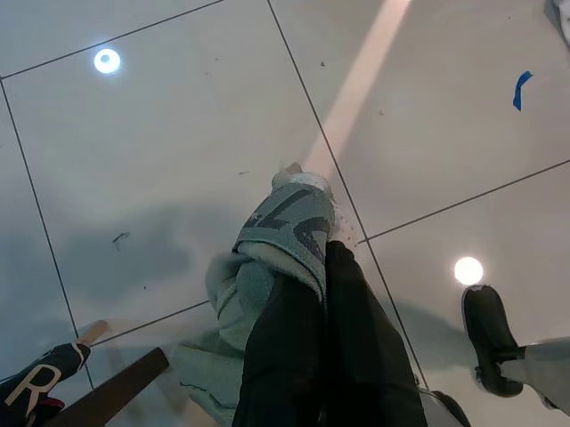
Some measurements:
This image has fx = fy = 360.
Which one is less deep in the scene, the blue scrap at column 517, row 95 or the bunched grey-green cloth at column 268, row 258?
bunched grey-green cloth

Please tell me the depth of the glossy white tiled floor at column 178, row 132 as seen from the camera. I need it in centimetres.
69.7

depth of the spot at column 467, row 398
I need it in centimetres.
64.2

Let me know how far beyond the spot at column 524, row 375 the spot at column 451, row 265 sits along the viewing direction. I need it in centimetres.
15.8

